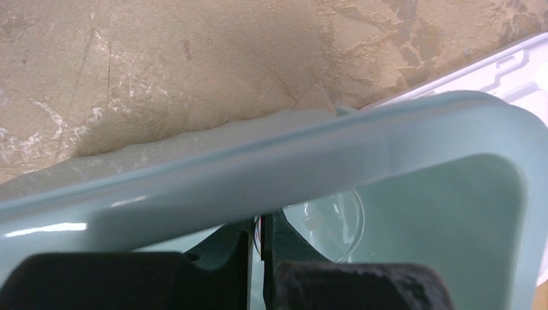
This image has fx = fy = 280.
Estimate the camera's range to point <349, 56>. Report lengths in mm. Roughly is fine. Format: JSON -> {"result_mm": 197}
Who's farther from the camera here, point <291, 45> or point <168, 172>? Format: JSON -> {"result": "point <291, 45>"}
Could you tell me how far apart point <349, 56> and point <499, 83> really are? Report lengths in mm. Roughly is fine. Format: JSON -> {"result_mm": 129}
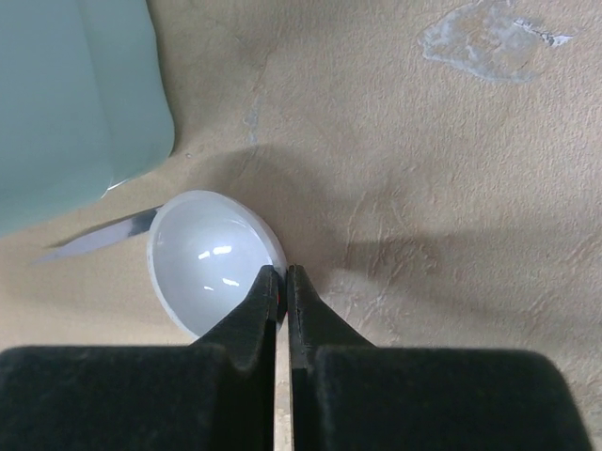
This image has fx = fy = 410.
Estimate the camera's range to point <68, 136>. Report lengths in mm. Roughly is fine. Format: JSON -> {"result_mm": 119}
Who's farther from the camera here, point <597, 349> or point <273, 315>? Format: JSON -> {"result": "point <597, 349>"}
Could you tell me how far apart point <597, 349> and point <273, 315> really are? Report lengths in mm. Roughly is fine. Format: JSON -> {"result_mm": 105}
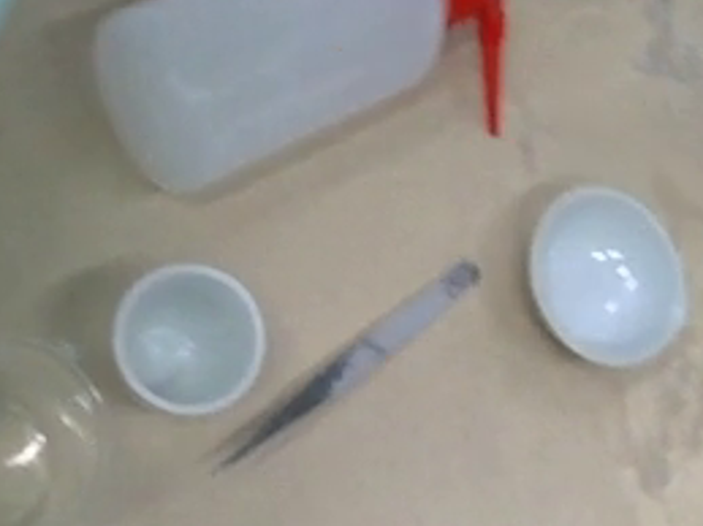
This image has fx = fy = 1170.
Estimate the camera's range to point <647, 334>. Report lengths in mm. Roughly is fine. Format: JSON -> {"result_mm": 422}
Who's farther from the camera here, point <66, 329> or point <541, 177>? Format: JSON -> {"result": "point <541, 177>"}
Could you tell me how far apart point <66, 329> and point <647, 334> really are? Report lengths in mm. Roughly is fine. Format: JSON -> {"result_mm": 205}
